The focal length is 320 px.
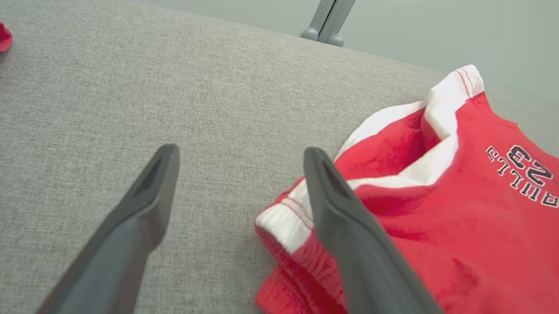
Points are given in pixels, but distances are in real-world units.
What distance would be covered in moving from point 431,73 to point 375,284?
0.414 m

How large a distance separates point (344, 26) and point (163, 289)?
28.23 inches

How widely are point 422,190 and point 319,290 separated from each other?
0.065 metres

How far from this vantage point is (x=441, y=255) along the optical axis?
0.135m

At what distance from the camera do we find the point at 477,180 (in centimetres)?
20.3

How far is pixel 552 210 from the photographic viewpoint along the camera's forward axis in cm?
23.4

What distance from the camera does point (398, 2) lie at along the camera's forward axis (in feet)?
2.296

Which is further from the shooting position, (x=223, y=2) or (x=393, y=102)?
(x=223, y=2)

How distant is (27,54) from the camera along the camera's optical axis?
19.0 centimetres

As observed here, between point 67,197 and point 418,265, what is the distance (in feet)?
0.516

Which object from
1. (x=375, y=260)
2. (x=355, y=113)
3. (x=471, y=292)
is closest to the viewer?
(x=375, y=260)

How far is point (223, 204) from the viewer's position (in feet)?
0.561

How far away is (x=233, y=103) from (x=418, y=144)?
13.4cm

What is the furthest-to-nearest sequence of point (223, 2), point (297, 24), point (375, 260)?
1. point (297, 24)
2. point (223, 2)
3. point (375, 260)

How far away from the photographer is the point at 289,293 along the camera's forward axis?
5.37 inches

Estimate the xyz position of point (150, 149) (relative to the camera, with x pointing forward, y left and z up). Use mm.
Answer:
(175, 75, 4)

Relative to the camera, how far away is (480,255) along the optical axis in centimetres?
14.7

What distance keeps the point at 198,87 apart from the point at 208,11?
0.494 metres

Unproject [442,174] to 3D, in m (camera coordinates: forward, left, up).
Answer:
(0.167, -0.079, -0.008)

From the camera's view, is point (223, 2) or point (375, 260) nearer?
point (375, 260)

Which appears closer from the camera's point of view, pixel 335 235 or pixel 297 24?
pixel 335 235

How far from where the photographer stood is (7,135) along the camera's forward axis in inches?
5.81

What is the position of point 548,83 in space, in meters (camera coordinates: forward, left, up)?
(0.929, -0.728, 0.200)
